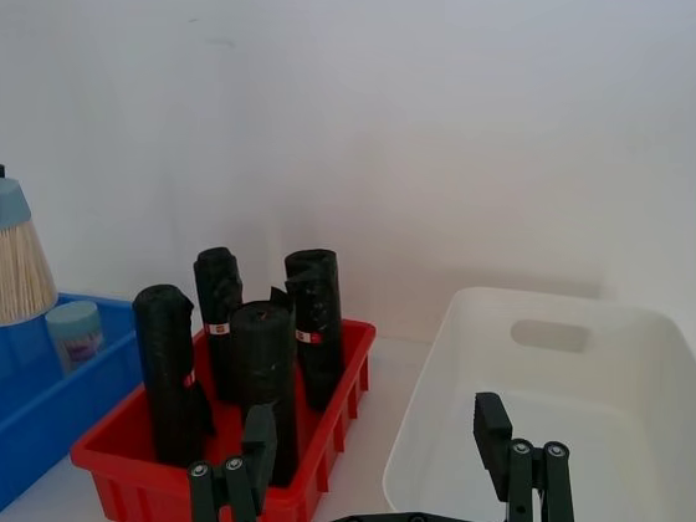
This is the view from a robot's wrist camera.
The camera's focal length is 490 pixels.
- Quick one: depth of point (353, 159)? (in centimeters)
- Maybe 55.8 cm.
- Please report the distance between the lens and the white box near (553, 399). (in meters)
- 0.492 m, roughly.
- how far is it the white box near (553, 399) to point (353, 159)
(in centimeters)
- approx 33.5 cm
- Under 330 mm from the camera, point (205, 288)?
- No
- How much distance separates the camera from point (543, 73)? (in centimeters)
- That's 46.6 cm.
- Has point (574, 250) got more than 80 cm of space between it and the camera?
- No
